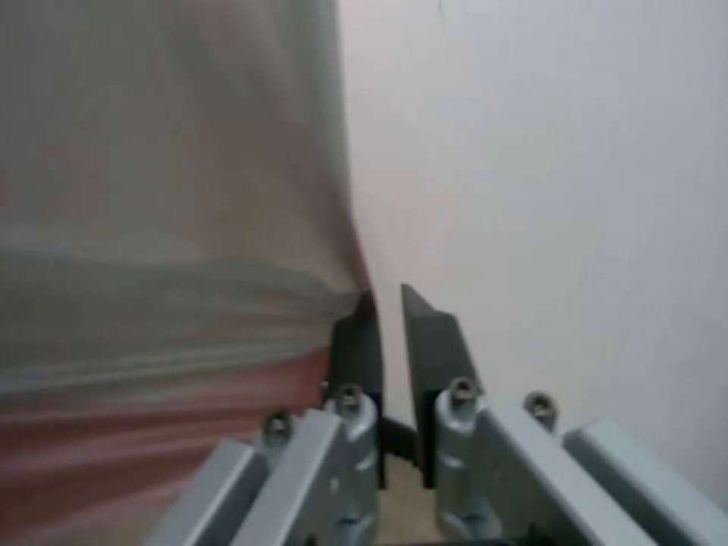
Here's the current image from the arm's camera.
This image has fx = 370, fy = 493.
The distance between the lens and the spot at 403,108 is 0.548 m.
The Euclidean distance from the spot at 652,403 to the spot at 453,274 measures 0.374 m.
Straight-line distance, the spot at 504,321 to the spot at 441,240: 0.147 m.
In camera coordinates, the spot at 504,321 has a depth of 0.609 m.
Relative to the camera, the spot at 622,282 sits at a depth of 0.571 m.
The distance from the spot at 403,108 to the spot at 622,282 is 0.395 m.
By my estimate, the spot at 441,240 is 0.588 m from the camera.
